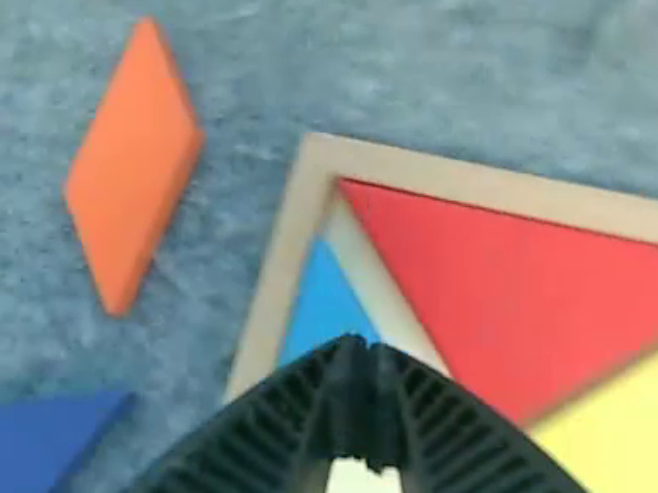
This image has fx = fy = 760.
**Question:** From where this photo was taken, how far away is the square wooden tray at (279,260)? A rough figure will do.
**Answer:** 0.18m

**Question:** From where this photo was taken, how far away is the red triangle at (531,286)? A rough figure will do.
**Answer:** 0.17m

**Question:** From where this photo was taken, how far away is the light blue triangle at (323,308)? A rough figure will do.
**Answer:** 0.18m

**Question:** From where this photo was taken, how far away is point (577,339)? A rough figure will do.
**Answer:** 0.16m

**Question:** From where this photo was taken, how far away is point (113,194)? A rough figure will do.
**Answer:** 0.19m

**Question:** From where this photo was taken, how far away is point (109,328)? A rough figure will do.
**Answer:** 0.20m

